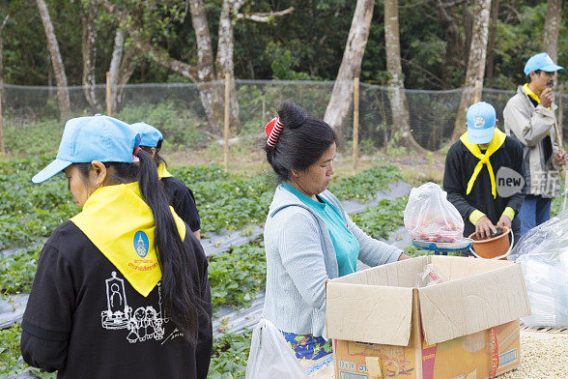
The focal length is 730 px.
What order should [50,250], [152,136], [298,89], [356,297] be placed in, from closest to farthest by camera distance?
[50,250] < [356,297] < [152,136] < [298,89]

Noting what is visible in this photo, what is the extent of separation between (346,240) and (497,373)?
76 cm

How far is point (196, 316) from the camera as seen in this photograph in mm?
2296

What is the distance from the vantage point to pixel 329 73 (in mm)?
21986

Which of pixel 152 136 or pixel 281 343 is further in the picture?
pixel 152 136

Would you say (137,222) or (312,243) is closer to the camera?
(137,222)

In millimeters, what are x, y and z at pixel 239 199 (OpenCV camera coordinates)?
(-564, 128, 9273)

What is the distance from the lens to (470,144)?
15.2 feet

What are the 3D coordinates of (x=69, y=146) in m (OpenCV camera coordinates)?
(-0.64, -0.13, 2.21)

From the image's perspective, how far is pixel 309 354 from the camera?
285 cm

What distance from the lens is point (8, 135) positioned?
15.2m

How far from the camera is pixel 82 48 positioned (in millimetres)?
23842

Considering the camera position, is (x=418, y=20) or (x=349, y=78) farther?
(x=418, y=20)

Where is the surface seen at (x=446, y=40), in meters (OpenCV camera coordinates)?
(4.72, -4.33, 20.95)

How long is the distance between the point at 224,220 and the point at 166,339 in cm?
578

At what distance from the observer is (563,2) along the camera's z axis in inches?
670

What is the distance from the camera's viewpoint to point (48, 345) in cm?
209

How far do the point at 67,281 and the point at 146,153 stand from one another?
1.58 ft

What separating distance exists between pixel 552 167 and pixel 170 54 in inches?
722

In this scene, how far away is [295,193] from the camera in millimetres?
2779

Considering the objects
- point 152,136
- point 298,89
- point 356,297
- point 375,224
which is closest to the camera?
point 356,297

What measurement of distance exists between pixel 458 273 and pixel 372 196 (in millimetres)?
7757

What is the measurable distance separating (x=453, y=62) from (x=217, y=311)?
16768 mm
